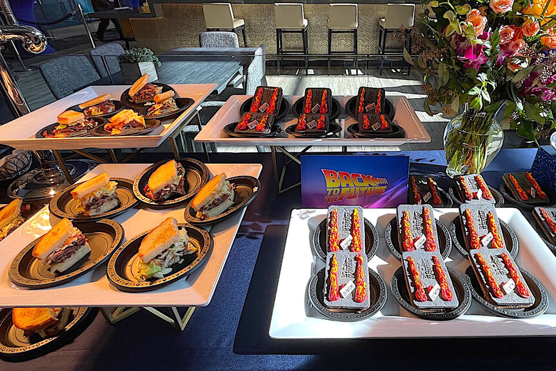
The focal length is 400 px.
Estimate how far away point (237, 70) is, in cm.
147.8
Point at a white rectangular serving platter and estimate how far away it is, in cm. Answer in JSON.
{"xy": [289, 119], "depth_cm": 110.7}
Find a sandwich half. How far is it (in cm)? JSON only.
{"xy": [163, 250], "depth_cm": 71.8}
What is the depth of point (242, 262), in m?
0.912
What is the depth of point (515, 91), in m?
0.771
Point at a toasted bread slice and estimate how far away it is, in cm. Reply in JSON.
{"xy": [34, 317], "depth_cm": 75.7}
